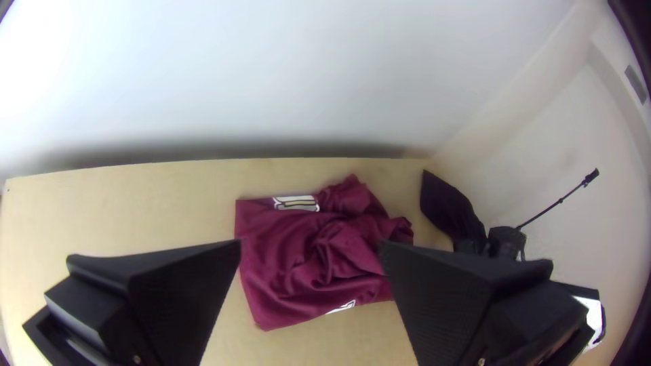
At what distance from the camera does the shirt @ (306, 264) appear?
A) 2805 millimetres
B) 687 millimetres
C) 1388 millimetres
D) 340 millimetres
D
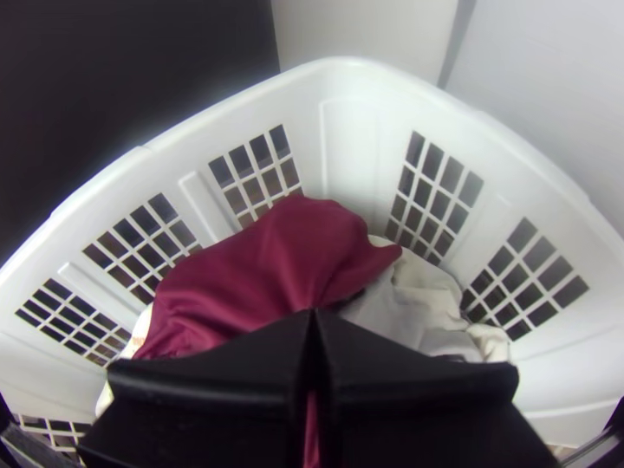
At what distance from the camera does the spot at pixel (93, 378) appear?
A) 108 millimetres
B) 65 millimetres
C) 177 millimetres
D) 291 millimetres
D
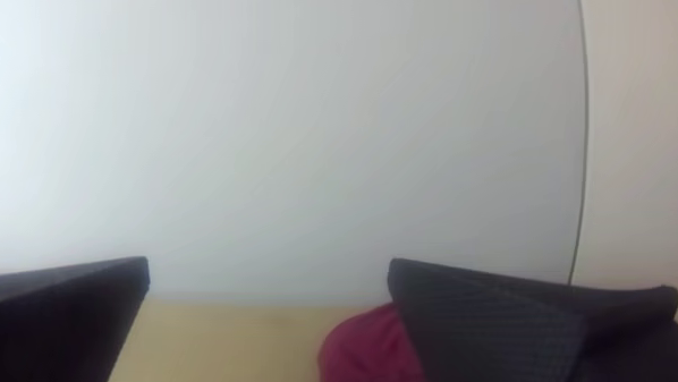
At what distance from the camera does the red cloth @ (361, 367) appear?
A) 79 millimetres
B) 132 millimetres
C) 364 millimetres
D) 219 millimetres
C
